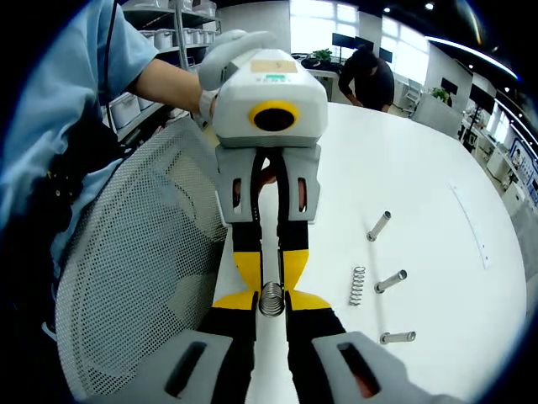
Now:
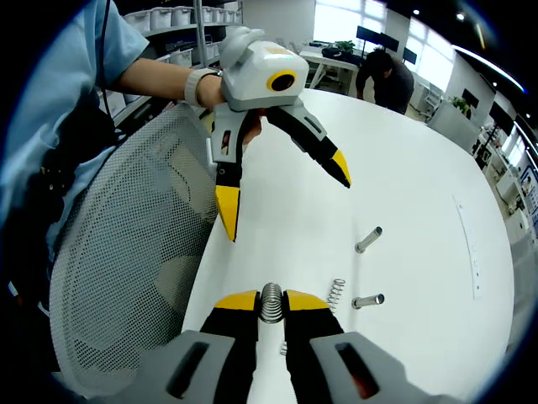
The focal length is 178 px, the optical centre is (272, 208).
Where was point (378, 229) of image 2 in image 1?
[387, 213]
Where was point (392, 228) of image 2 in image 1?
[397, 213]
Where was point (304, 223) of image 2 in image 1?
[315, 221]
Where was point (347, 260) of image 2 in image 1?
[361, 250]
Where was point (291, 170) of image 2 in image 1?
hidden
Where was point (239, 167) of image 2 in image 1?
moved
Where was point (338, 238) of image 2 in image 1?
[349, 230]
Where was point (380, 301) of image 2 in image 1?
[403, 277]
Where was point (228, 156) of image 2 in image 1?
moved
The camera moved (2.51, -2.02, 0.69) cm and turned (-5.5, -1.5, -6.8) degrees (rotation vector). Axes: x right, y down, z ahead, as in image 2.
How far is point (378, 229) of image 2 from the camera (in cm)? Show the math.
Match in image 1: (387, 213)
Lens distortion: too large to triangulate
Estimated depth ≈ 18.9 cm
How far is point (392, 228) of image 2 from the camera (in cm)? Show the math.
Match in image 1: (397, 213)
Lens distortion: too large to triangulate
Estimated depth ≈ 25.5 cm
